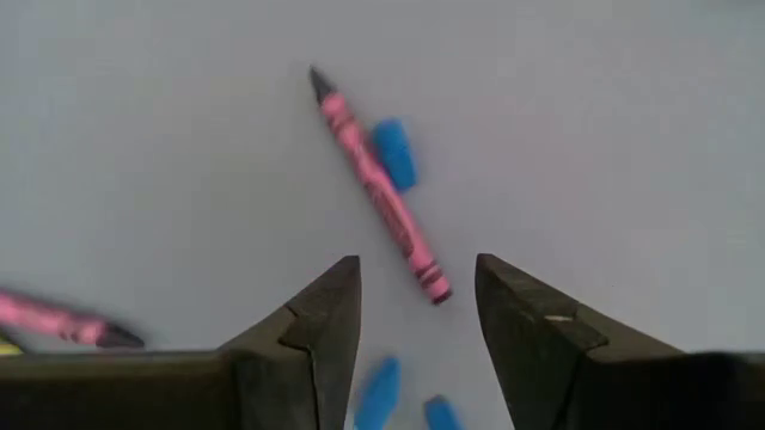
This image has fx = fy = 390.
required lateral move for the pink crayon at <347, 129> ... Left
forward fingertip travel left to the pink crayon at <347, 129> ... 4.2 cm
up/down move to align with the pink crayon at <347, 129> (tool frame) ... Up by 3.5 cm
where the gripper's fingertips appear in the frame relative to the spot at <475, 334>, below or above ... Above
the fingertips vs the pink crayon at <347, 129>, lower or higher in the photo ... Lower
